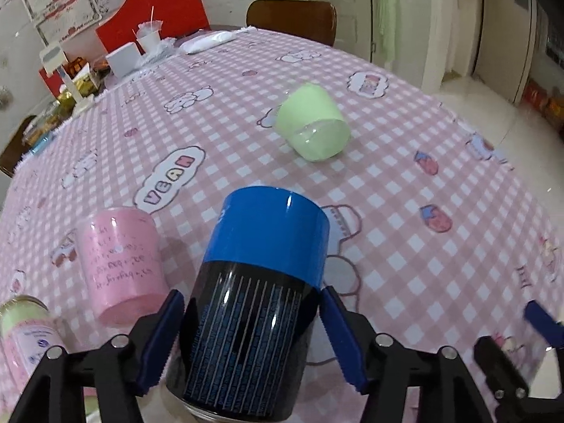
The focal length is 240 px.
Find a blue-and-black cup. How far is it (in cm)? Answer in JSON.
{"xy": [256, 293], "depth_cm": 9.5}
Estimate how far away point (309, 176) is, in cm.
20.4
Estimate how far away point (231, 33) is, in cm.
47.1
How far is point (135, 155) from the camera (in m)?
0.28
